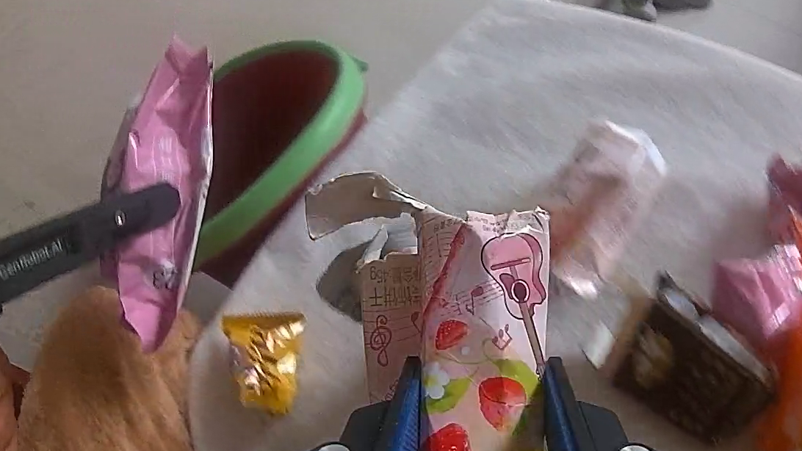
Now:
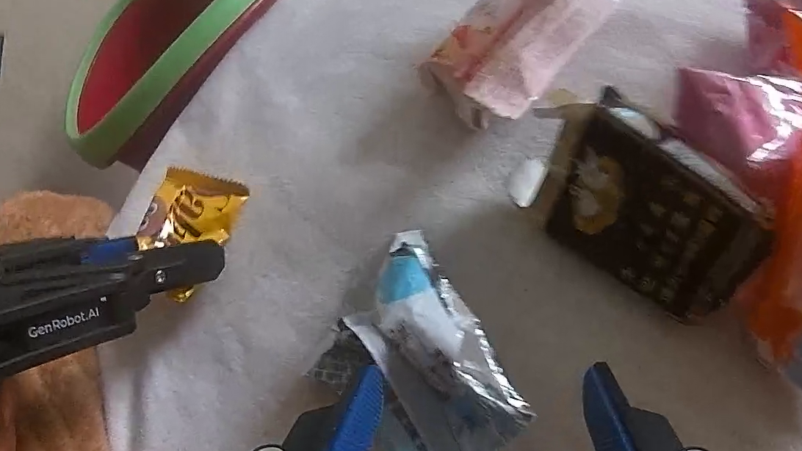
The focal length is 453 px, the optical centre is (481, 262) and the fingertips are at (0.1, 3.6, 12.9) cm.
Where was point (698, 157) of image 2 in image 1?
[725, 333]
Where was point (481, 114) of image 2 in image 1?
[560, 286]
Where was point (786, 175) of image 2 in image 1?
[789, 342]
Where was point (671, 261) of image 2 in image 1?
[704, 407]
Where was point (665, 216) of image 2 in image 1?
[701, 378]
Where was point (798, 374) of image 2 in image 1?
out of view
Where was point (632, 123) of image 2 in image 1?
[680, 308]
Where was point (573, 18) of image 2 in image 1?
[631, 200]
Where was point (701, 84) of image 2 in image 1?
[731, 274]
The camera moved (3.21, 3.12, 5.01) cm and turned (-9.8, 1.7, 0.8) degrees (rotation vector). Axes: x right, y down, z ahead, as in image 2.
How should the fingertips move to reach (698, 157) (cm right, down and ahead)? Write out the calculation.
Same point in image 1: (725, 333)
Lens distortion: too large to triangulate
Estimated depth: about 12.2 cm
Right of the camera: about 6.5 cm
Down from the camera: about -3.1 cm
From the fingertips = (right, down, depth) - fingertips = (6.5, -3.1, 12.2) - (0.1, 3.6, 12.9) = (6.4, -6.7, -0.7) cm
Would the fingertips close on that exact spot? no
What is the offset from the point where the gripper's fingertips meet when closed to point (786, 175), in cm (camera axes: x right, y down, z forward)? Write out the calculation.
Same point in image 1: (789, 342)
Lens distortion: too large to triangulate
Estimated depth: about 11.4 cm
Right of the camera: about 9.4 cm
Down from the camera: about -2.6 cm
From the fingertips = (right, down, depth) - fingertips = (9.4, -2.6, 11.4) - (0.1, 3.6, 12.9) = (9.3, -6.2, -1.5) cm
Would the fingertips close on that exact spot? no
